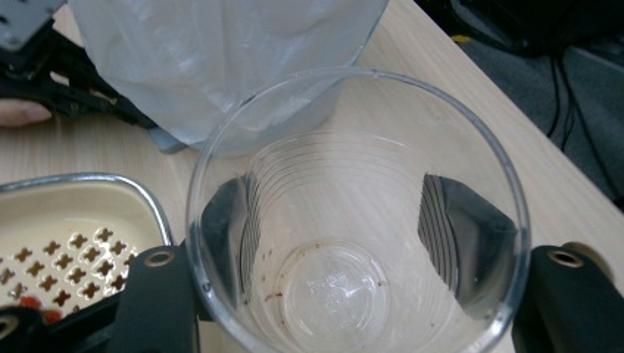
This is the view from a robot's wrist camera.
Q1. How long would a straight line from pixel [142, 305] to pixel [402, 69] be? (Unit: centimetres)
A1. About 42 centimetres, straight-line.

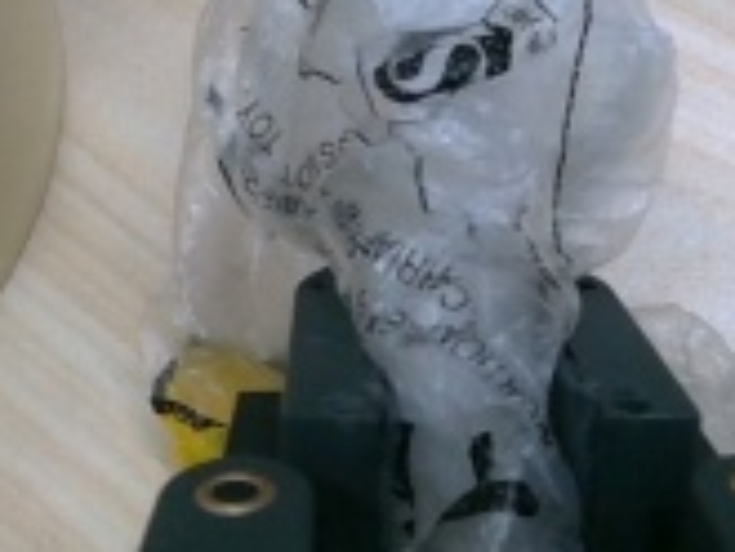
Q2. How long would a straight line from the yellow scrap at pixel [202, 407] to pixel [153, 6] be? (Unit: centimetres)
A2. About 7 centimetres, straight-line.

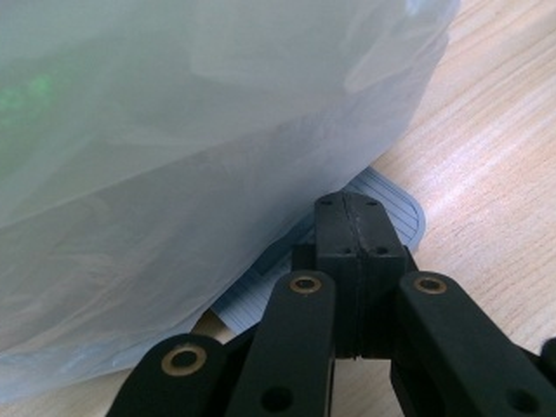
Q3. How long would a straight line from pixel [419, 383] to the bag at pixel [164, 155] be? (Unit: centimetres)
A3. About 6 centimetres, straight-line.

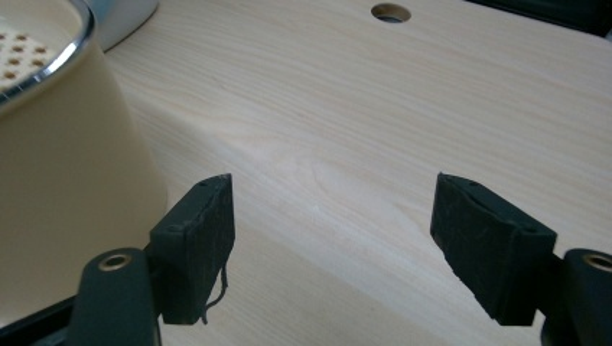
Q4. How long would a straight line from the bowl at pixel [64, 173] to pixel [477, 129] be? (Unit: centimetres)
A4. About 30 centimetres, straight-line.

